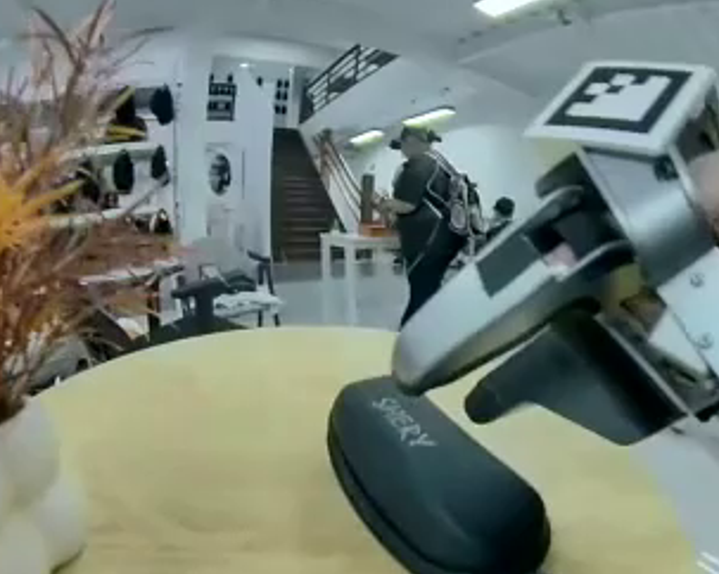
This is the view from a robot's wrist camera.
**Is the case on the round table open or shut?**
Shut

**Is the spot at pixel (240, 506) nearer to the point the photo was taken from than the spot at pixel (221, 300)? Yes or no?**
Yes

**Which of the spot at pixel (435, 541) or the spot at pixel (705, 463) is the shorter distance from the camera?**
spot at pixel (435, 541)

**Need to know if the case at pixel (435, 477) is further from the camera than the spot at pixel (696, 442). Yes or no?**
No

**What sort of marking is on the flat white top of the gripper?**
It has a black and white square marker with a blocky pattern.

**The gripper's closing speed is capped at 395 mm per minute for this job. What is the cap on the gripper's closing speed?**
The closing speed is capped at 395 mm per minute.

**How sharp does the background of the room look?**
Soft and a bit blurry

